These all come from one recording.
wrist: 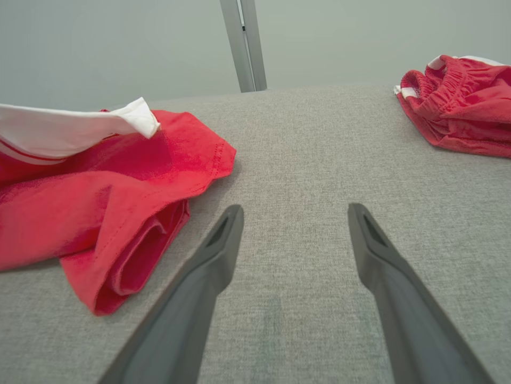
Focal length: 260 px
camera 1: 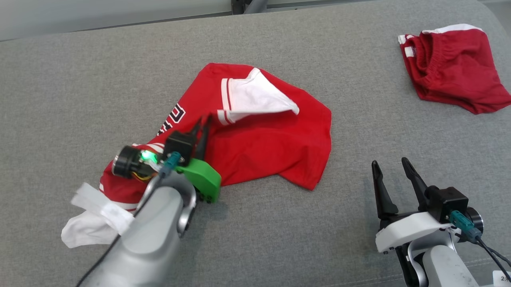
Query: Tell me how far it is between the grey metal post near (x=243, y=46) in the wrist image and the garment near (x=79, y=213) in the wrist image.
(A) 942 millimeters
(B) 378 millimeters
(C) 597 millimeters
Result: C
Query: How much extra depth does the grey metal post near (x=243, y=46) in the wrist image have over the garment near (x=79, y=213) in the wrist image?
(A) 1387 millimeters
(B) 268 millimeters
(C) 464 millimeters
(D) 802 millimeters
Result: C
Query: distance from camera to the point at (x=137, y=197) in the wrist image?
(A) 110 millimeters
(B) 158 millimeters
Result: B
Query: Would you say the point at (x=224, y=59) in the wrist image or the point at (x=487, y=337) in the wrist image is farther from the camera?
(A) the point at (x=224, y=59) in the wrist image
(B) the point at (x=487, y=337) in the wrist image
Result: A
